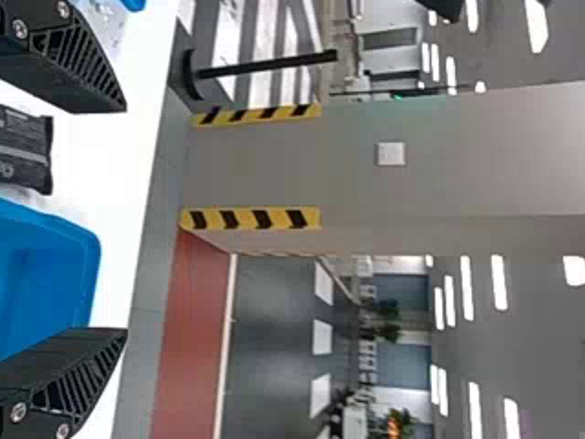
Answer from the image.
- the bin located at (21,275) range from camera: 0.4 metres
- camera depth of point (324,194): 2.0 metres
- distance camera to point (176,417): 2.2 metres
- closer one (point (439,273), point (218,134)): point (218,134)
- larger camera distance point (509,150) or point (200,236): point (200,236)
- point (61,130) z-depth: 0.5 metres
